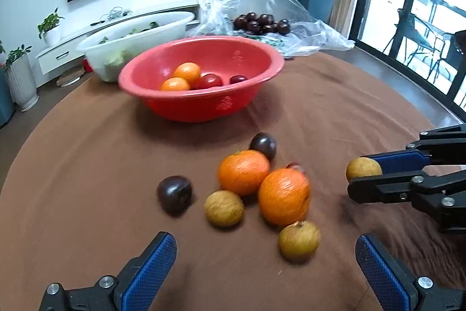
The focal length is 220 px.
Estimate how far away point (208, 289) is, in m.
0.13
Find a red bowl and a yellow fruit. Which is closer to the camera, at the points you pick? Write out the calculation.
Red bowl: pixel (223, 56), depth ~ 29.8 cm
Yellow fruit: pixel (223, 207), depth ~ 14.6 cm
Comparison: 14.6 < 29.8
Closer to the camera: yellow fruit
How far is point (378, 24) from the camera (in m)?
1.93
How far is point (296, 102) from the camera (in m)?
0.28
